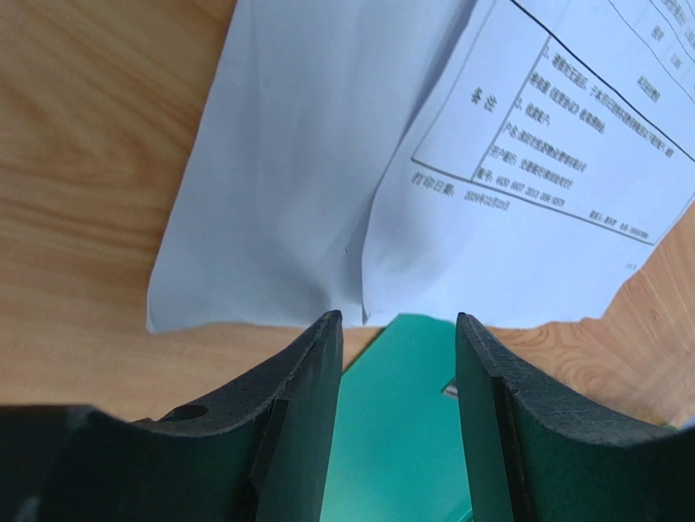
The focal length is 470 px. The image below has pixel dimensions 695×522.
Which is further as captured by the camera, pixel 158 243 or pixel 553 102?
pixel 553 102

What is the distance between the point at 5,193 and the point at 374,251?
93 mm

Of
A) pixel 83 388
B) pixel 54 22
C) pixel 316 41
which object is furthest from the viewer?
pixel 83 388

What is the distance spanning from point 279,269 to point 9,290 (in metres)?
0.06

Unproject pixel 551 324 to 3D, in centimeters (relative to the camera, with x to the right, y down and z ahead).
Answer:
(11.5, 3.6, 25.2)

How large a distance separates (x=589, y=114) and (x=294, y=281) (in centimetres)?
12.3

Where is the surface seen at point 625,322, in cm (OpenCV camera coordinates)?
(19.8, 4.4, 31.2)

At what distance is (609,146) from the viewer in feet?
0.60

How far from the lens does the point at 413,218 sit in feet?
0.50

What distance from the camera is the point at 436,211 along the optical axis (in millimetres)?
156

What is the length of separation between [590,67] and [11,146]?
0.527 ft

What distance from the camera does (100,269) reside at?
11.4cm

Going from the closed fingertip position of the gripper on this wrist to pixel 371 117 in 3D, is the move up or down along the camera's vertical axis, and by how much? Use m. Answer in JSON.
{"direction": "up", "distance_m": 0.058}

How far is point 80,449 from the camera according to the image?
0.03 metres

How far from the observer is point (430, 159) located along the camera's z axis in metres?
0.14

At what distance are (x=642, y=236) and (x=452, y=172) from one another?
0.16m

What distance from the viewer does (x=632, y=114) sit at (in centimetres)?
17.6

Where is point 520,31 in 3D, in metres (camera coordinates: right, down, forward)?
(0.049, -0.065, 0.129)

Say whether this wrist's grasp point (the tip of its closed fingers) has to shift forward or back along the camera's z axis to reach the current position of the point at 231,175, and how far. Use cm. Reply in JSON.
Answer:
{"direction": "back", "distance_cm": 3.3}

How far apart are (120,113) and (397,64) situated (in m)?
0.06

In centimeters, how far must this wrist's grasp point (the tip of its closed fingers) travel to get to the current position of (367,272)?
2.1

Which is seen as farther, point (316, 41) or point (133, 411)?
point (133, 411)

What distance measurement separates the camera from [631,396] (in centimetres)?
44.7

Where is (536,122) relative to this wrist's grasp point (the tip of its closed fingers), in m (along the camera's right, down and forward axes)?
(0.048, -0.067, 0.005)

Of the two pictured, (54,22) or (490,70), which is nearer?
(54,22)

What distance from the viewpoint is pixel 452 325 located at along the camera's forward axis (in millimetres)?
201

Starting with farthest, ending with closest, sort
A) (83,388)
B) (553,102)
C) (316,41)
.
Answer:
(553,102), (83,388), (316,41)
